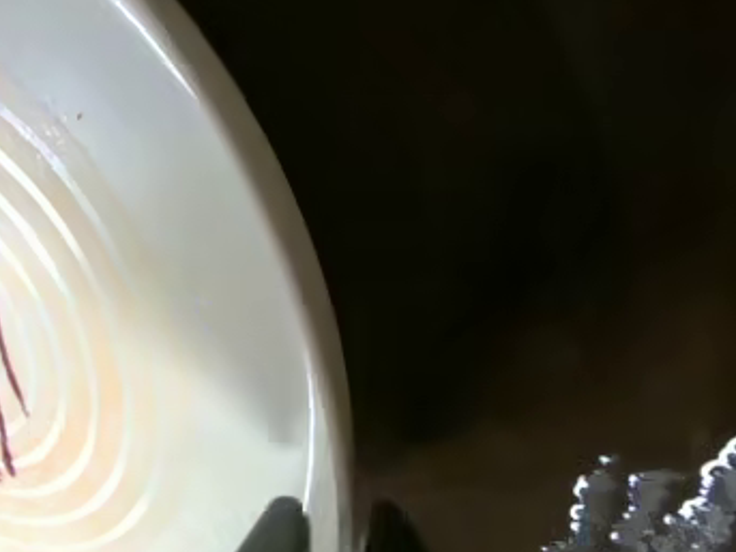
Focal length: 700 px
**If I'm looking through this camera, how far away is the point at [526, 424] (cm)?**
approximately 9.5 cm

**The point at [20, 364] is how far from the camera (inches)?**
approximately 4.8 in

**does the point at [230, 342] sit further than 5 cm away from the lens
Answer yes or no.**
yes

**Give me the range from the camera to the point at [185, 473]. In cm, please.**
approximately 11.7 cm

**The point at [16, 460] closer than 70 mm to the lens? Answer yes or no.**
no

